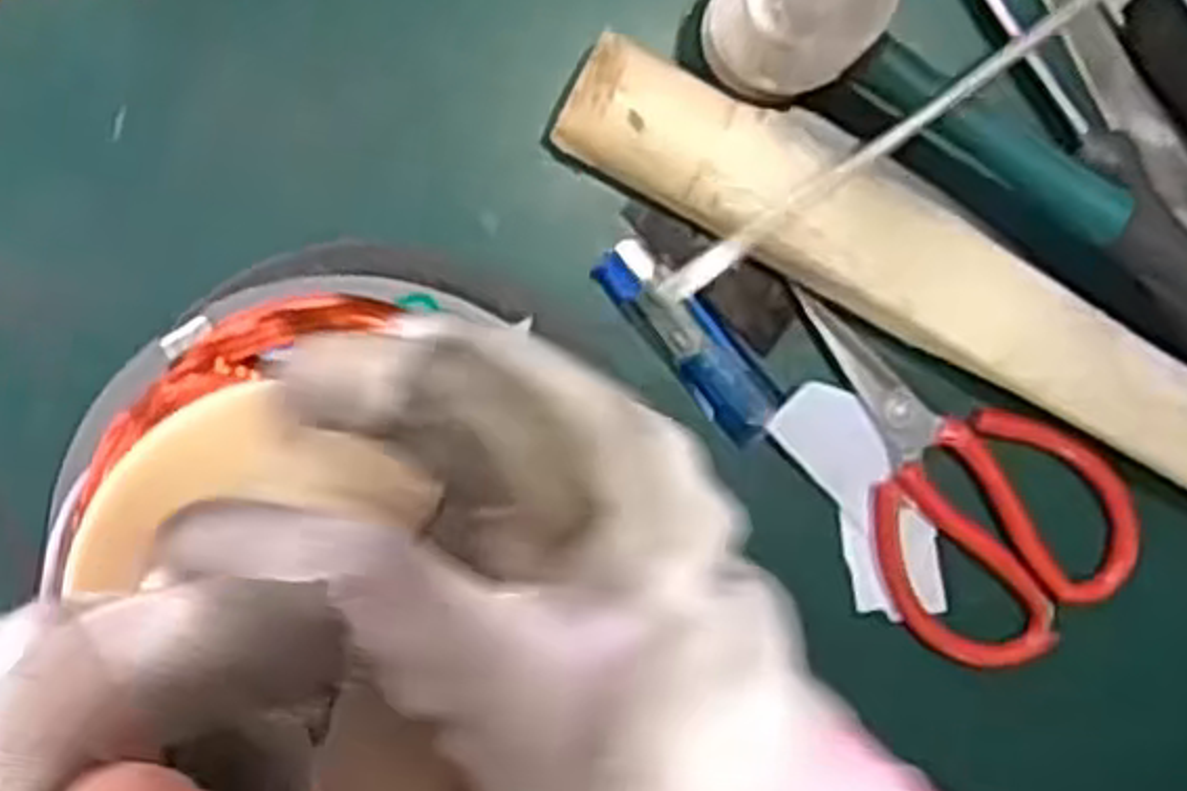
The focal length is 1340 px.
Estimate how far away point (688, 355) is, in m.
0.471
